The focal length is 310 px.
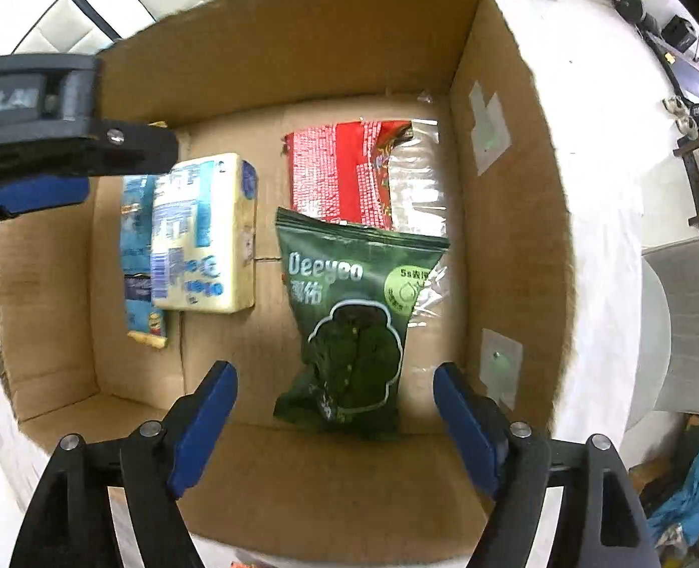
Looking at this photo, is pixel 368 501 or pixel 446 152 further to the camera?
pixel 446 152

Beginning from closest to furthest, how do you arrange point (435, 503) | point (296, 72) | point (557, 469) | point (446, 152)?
point (557, 469) < point (435, 503) < point (296, 72) < point (446, 152)

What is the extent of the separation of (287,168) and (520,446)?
195 millimetres

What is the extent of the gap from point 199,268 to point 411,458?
0.165 metres

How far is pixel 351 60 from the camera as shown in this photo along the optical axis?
14.5cm

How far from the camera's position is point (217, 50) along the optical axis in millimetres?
123

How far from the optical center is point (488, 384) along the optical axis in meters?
0.150

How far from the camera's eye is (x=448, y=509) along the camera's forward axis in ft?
0.381

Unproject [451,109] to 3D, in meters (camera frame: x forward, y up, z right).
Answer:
(0.178, 0.118, 0.070)

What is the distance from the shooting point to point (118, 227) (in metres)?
0.208

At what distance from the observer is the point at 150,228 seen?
0.584 ft

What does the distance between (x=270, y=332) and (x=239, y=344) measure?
2.4 centimetres

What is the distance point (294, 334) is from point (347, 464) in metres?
0.088

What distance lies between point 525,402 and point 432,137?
0.538 ft

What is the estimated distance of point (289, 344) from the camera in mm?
194

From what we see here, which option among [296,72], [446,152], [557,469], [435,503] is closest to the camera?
[557,469]

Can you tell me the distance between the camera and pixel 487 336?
15.5 cm

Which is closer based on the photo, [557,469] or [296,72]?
[557,469]

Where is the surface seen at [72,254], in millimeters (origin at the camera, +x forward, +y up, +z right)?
(190, 26, -243)

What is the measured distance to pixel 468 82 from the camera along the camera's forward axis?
0.456ft

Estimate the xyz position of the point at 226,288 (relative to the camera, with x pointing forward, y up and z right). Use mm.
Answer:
(156, -2, -65)

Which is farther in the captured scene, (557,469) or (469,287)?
(469,287)

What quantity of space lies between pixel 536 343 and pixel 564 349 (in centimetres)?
1.8
